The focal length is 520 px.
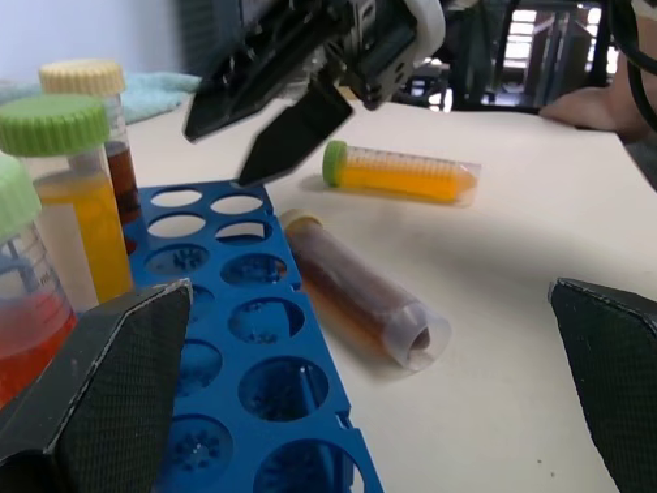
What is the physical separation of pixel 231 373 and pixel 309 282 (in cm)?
10.8

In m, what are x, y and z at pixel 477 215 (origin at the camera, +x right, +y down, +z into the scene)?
(0.105, -0.021, 0.361)

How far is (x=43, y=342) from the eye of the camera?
0.435 ft

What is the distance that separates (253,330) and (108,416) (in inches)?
5.46

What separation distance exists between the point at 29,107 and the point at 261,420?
134mm

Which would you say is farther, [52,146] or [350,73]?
[350,73]

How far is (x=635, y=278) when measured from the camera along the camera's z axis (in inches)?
11.52

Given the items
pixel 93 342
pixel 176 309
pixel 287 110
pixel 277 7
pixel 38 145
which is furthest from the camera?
pixel 287 110

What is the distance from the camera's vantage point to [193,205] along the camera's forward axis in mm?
283

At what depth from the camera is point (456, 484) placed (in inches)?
6.90

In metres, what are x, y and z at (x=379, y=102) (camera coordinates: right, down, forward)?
(0.024, -0.067, 0.242)

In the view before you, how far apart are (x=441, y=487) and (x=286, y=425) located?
0.214 ft

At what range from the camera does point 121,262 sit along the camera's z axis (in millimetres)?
206

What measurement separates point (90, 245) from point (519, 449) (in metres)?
0.178

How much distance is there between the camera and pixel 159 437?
0.265ft

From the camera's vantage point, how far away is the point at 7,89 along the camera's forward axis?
22.61 inches

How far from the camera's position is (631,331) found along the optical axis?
0.240 ft

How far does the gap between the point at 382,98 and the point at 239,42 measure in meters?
0.072

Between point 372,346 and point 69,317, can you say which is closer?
point 69,317

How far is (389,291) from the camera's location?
248 millimetres

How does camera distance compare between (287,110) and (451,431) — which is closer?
(451,431)

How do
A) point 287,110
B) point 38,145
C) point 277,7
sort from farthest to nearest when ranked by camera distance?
1. point 287,110
2. point 277,7
3. point 38,145

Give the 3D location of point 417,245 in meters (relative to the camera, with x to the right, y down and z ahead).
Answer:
(0.056, 0.000, 0.323)
